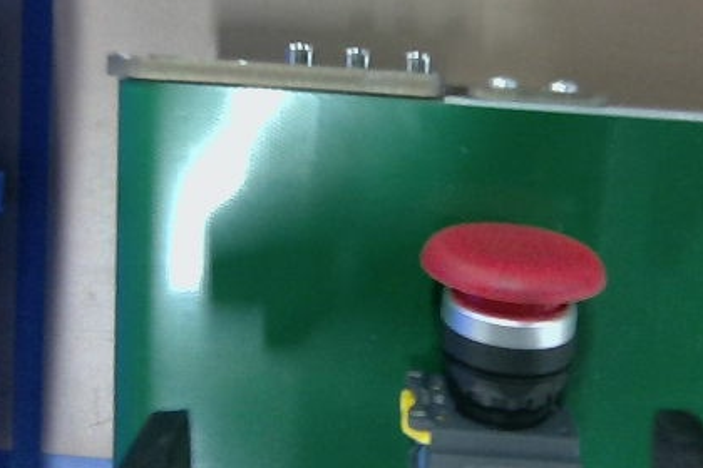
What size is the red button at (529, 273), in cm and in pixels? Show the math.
True span ≈ 4.3 cm
Edges: (423, 263), (604, 280)
Span in the image = √((604 - 423)² + (280 - 263)²) = 182 px
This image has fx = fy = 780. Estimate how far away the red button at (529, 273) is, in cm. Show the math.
Depth = focal length · true span / span in the image = 780 · 4.3 / 182 = 18.4 cm
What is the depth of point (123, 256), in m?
0.194
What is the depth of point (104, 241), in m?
0.261
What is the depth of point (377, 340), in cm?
19.5
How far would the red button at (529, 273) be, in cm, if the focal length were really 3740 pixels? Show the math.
Depth = focal length · true span / span in the image = 3740 · 4.3 / 182 = 88.4 cm
